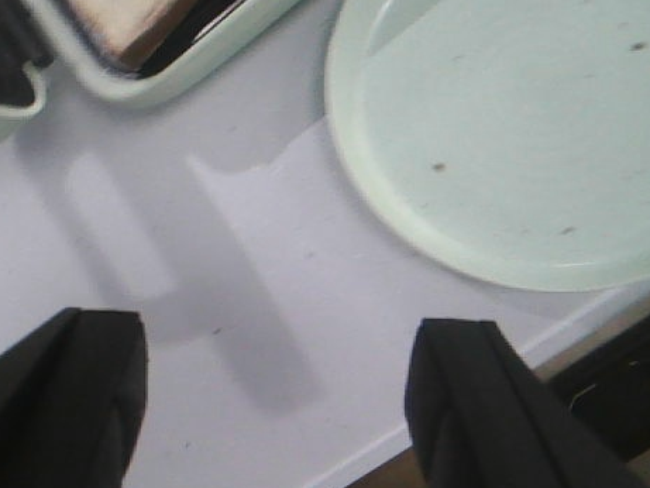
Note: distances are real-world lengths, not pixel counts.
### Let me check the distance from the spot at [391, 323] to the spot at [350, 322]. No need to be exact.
2 cm

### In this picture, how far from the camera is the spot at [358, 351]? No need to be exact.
33 cm

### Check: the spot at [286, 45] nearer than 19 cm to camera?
no

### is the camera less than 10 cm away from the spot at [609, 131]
no

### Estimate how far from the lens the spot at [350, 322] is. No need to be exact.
33 cm

